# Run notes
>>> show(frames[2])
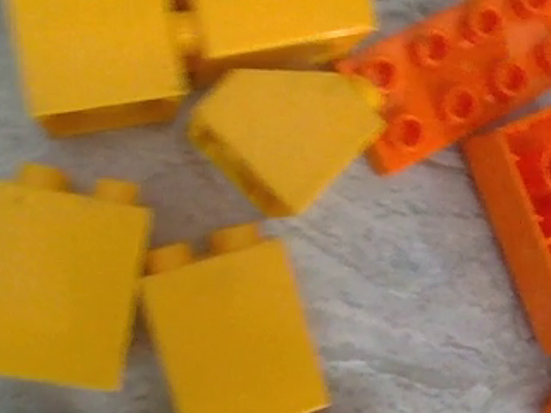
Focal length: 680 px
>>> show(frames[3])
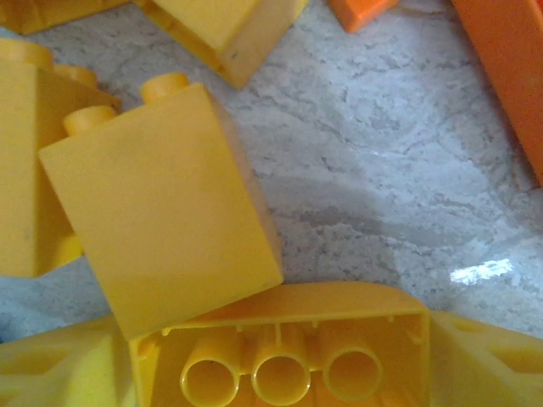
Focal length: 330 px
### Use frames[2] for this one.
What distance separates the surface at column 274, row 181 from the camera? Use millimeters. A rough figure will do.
144mm

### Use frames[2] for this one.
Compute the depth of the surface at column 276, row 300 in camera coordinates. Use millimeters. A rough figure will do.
143mm

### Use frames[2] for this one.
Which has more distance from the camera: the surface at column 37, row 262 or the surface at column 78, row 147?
the surface at column 78, row 147

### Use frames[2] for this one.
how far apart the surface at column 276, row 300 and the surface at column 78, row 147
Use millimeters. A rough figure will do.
64mm

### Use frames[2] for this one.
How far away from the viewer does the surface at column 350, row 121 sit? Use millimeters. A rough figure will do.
148mm

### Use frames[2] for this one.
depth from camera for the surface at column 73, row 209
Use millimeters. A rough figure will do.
135mm

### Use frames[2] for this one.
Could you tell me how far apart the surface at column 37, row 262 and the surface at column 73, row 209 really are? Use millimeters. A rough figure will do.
13mm

